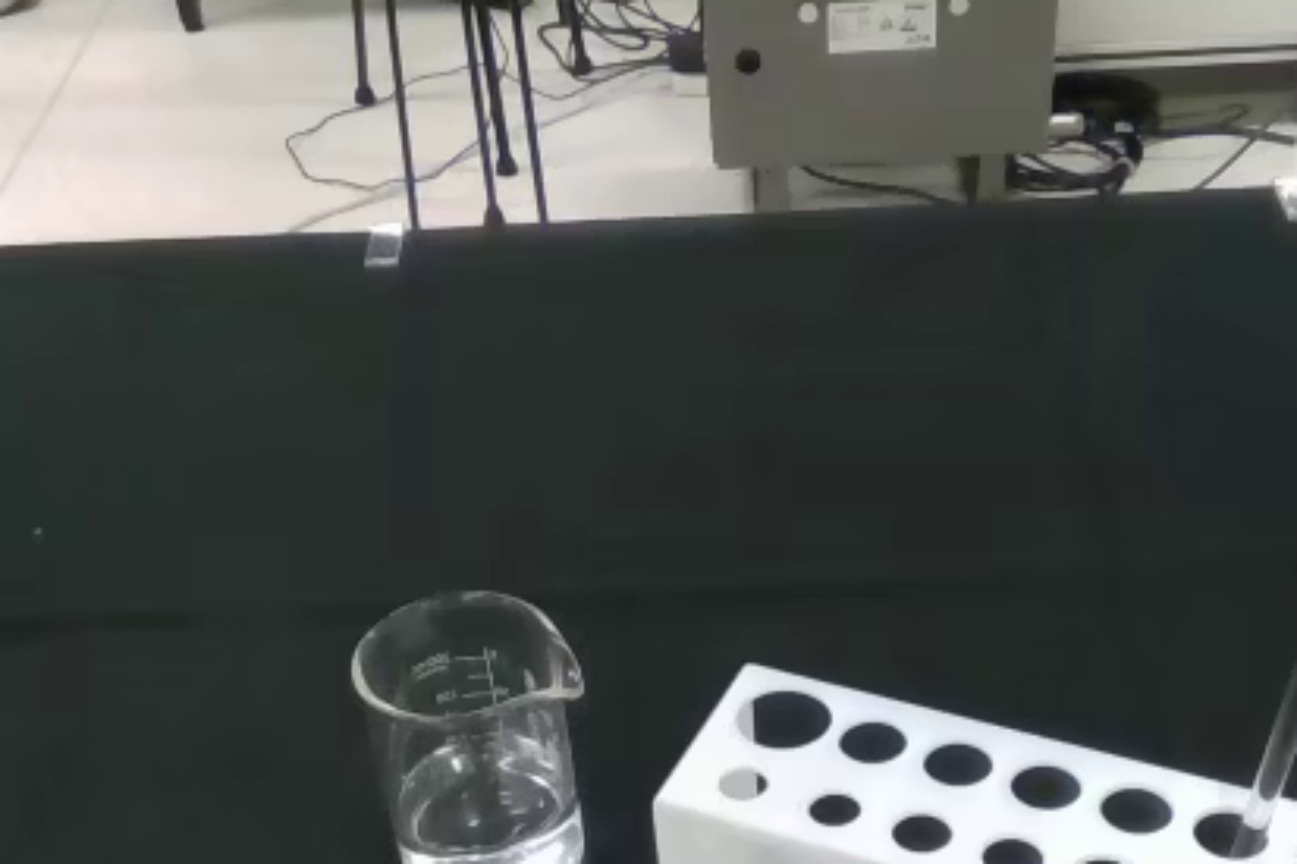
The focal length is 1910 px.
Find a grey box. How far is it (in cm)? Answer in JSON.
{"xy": [814, 80], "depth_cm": 242.5}
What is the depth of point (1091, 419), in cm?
90.2
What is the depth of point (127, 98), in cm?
293.2
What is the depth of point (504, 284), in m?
1.010
